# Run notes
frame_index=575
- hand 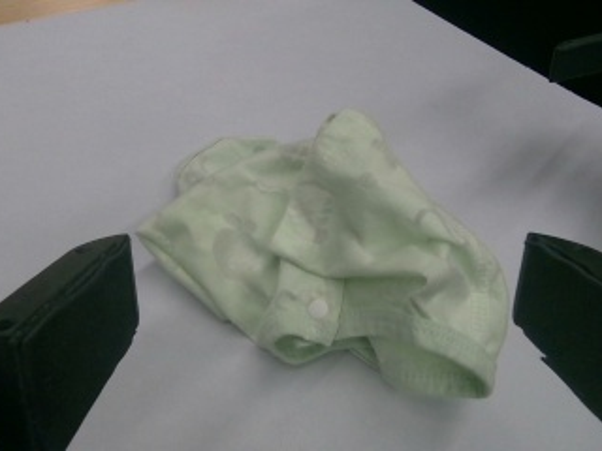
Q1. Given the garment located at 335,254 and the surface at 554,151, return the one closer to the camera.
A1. garment located at 335,254

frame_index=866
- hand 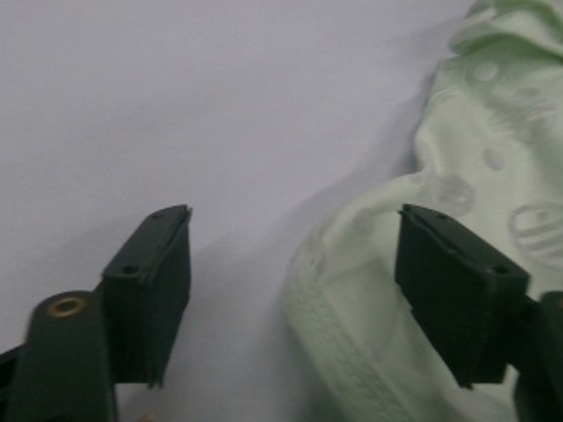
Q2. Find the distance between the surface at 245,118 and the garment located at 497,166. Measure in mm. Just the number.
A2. 103

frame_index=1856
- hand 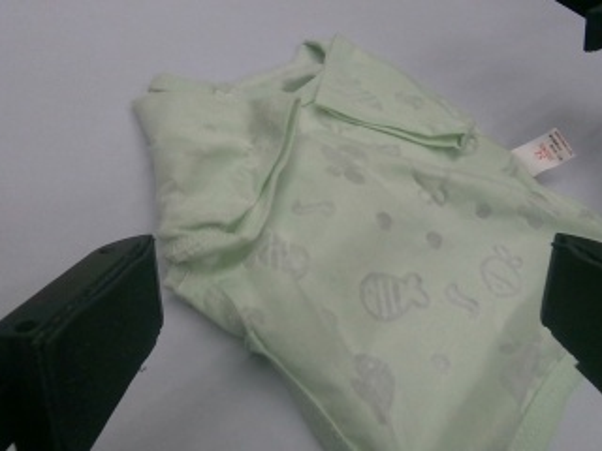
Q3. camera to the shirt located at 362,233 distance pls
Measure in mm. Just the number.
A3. 191

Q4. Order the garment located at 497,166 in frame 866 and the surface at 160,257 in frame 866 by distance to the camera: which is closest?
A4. surface at 160,257 in frame 866

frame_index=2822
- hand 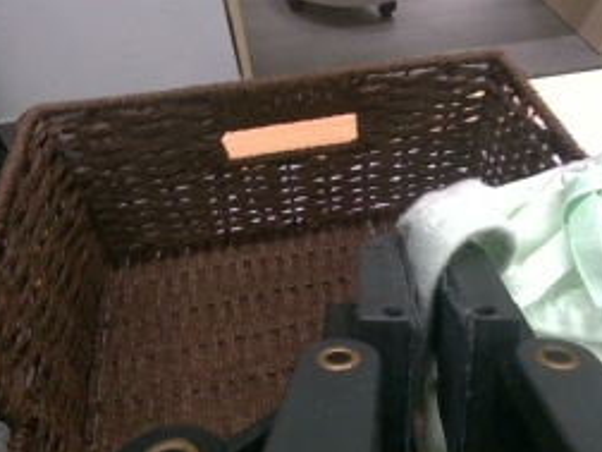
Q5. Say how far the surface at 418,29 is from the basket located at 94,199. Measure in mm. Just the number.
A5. 1715

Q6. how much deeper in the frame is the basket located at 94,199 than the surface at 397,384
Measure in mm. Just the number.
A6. 248

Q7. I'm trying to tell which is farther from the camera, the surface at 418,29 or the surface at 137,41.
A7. surface at 418,29

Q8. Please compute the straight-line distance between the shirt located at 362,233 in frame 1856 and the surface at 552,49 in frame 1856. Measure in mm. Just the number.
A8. 308

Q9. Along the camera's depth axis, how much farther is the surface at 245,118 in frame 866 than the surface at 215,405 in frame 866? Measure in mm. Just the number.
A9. 51

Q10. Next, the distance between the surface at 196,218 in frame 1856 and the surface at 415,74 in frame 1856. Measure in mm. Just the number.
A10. 203

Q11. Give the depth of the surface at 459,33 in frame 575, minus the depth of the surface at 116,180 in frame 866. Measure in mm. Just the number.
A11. 344

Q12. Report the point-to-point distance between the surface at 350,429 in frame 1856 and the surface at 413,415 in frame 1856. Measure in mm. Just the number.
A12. 24

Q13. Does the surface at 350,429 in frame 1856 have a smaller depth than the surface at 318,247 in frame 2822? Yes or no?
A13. yes

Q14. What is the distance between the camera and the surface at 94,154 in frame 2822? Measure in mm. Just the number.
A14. 305

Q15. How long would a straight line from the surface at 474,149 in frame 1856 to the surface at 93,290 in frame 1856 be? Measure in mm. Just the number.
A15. 232

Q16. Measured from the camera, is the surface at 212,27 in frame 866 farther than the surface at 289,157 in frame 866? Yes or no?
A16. yes

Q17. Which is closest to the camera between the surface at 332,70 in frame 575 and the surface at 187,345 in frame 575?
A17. surface at 187,345 in frame 575

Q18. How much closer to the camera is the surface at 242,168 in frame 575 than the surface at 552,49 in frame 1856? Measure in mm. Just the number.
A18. 145

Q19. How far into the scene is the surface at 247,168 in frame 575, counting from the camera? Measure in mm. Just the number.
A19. 217

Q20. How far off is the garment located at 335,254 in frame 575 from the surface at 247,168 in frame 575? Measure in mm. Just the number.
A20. 69

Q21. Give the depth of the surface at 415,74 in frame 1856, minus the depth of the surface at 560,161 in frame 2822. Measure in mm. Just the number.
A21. 45

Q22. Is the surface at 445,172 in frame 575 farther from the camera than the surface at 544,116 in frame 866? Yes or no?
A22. yes

